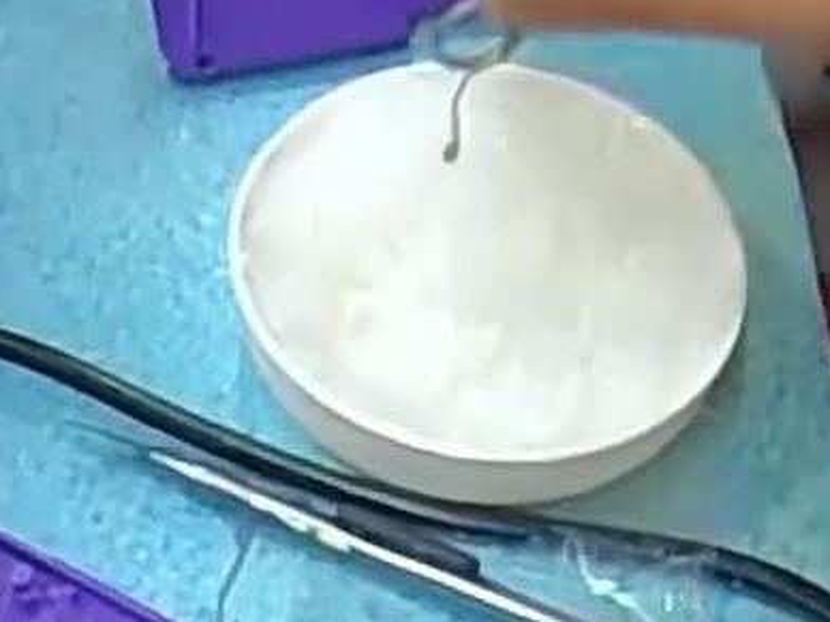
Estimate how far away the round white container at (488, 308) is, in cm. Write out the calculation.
Opposite edges: (230, 282), (748, 282)
Actual size ≈ 11.3 cm
Size in pixels = 748 − 230 = 518 px
Focal length ≈ 1630 px
Distance = focal length × actual size / size in pixels = 1630 × 11.3 / 518 = 35.6 cm
